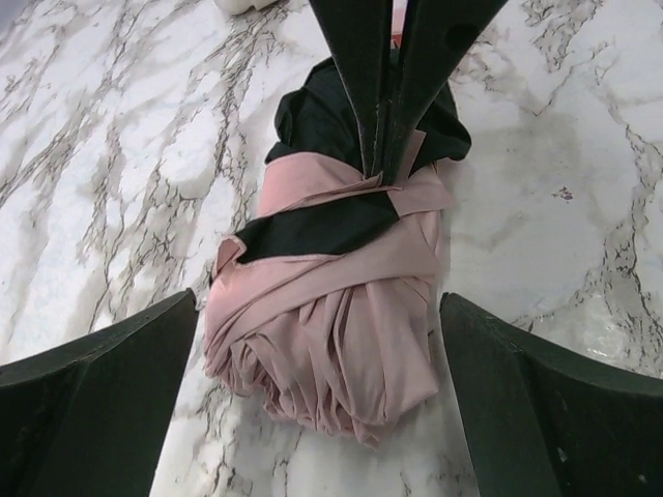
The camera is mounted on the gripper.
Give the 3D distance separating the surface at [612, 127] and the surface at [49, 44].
My estimate is 52.0 centimeters.
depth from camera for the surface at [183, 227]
Roughly 24.2 centimeters.
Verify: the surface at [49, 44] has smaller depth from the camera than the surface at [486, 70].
No.
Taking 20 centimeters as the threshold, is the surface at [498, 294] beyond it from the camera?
No.
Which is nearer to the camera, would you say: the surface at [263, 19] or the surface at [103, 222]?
Should be the surface at [103, 222].
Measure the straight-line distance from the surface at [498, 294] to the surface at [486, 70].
That's roughly 13.7 centimeters.
